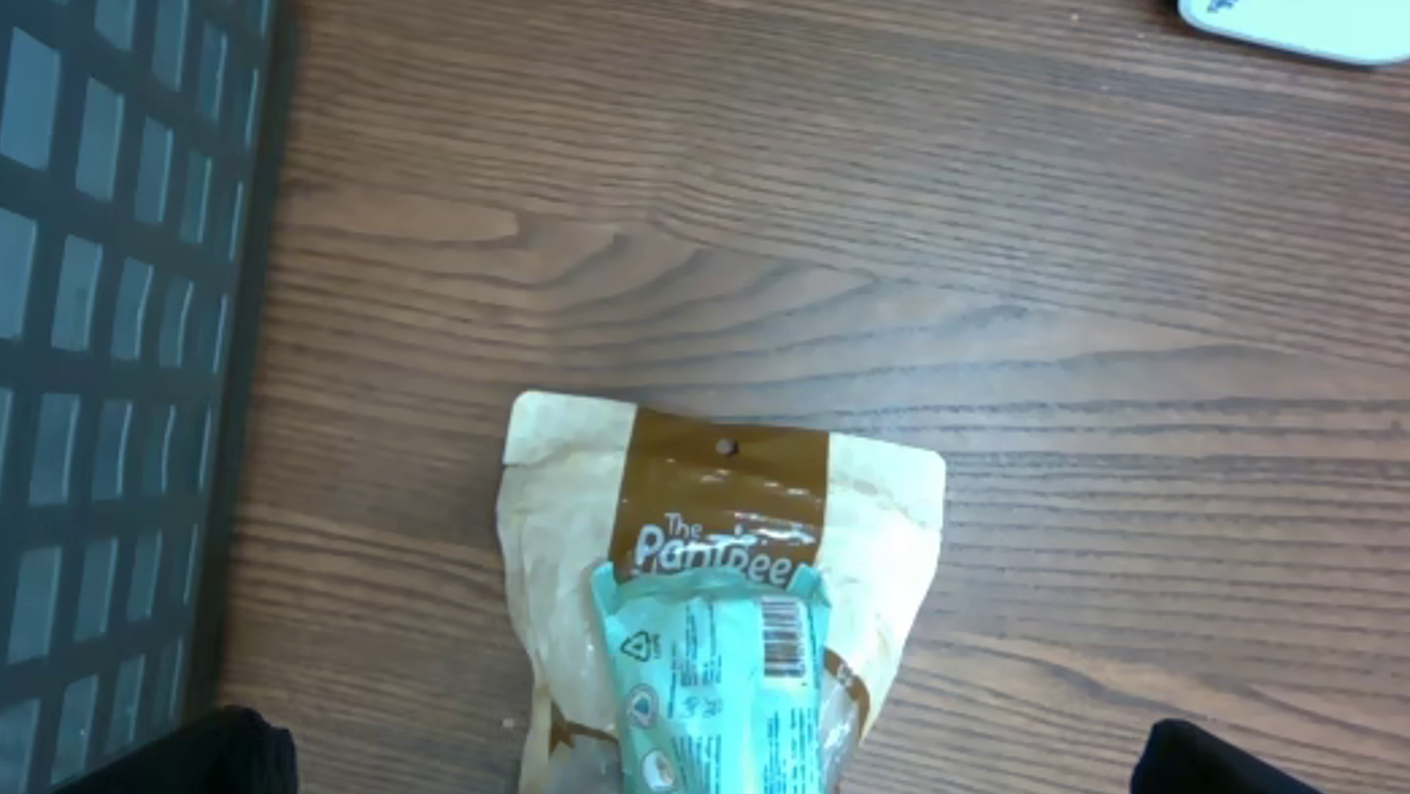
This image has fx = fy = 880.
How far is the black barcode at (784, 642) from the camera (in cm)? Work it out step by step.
Physical span ≈ 2.4 cm
Opposite edges: (784, 598), (784, 676)
Span in the image = 676 - 598 = 78 px
Distance = focal length · physical span / span in the image = 880 · 2.4 / 78 = 27.1 cm
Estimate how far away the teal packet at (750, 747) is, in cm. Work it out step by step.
Physical span ≈ 6.1 cm
Opposite edges: (621, 751), (821, 746)
Span in the image = √((821 - 621)² + (751 - 746)²) = 200 px
Distance = focal length · physical span / span in the image = 880 · 6.1 / 200 = 26.8 cm
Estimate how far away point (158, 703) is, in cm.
25.9
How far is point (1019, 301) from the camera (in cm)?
31.5
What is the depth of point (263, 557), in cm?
31.9
